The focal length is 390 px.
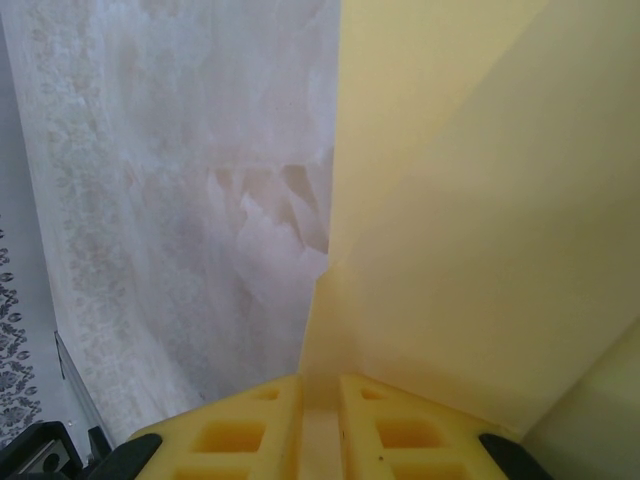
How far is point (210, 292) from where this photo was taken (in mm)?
144

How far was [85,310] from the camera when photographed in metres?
0.34

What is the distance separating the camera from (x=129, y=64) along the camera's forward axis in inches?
6.50

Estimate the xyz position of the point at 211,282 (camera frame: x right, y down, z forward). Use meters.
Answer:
(-0.039, 0.014, 0.142)

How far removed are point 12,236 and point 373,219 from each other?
56.0 cm

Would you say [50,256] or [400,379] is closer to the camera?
[400,379]

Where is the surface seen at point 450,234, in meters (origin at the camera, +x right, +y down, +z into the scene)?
(0.022, -0.002, 0.067)

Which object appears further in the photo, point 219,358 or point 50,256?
point 50,256

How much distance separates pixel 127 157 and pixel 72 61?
0.10m

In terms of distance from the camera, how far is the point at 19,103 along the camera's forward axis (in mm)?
410

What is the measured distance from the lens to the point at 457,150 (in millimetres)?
63

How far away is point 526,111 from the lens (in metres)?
0.06

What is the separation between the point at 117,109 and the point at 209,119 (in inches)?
3.60

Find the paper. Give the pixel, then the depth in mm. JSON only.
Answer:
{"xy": [480, 200], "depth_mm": 62}

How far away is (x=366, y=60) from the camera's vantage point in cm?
7.5

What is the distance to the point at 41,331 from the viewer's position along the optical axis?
1.731 ft

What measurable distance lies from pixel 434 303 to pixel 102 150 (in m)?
0.21

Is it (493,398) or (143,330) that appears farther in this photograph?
(143,330)
